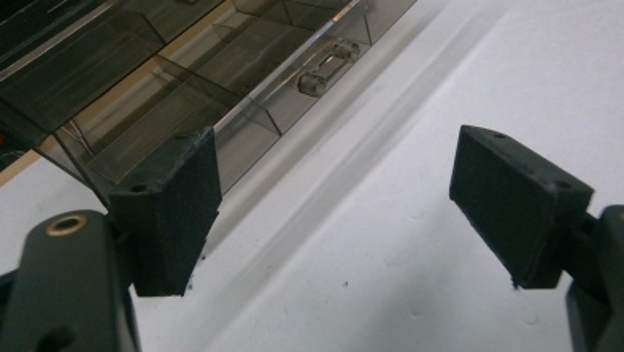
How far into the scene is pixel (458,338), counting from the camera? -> Roughly 116 millimeters.
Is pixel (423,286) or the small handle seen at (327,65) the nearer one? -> Pixel (423,286).
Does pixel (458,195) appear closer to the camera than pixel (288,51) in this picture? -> Yes.
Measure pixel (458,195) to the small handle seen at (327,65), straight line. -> Roughly 88 millimeters.
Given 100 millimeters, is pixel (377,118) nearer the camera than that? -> No.
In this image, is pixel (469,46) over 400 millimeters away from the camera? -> No.
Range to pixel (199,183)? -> Roughly 93 millimeters.
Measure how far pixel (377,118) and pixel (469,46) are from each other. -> Roughly 73 millimeters.
